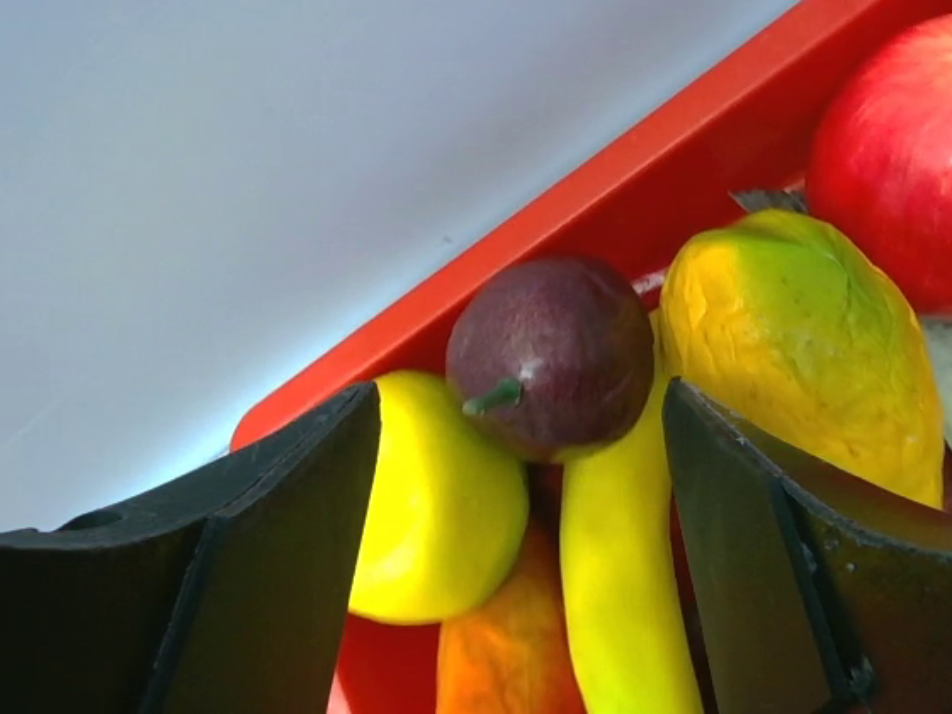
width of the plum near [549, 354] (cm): 5.4
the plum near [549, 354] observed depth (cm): 15.8
